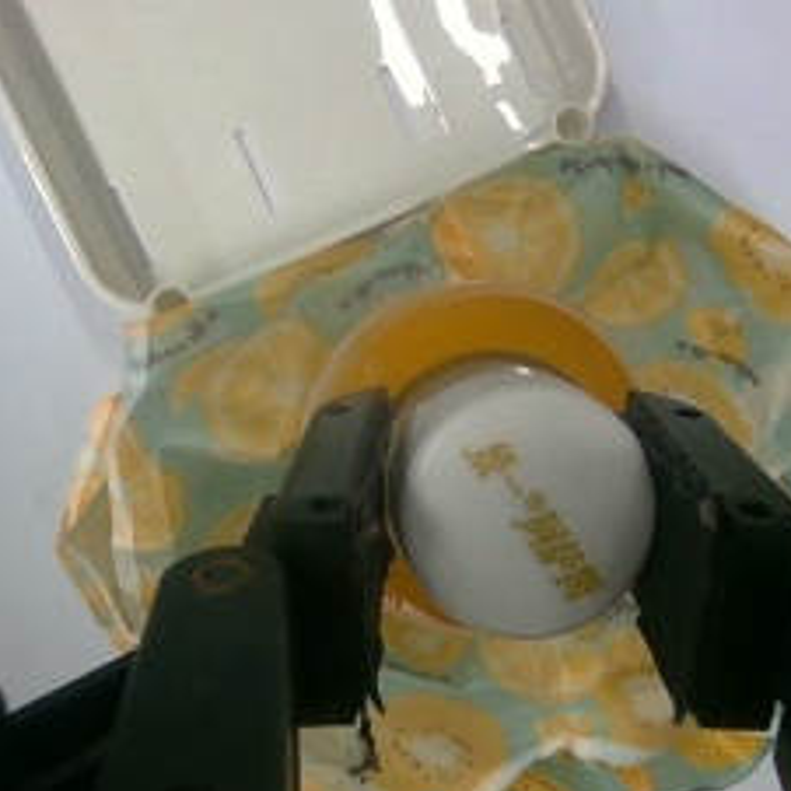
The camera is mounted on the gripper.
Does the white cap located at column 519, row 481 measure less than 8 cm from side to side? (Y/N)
Y.
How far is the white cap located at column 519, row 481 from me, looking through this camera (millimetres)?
Close to 90 mm.
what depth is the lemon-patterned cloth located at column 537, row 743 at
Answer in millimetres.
254 mm, roughly.
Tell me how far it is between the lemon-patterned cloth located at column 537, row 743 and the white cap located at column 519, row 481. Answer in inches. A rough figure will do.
8 in
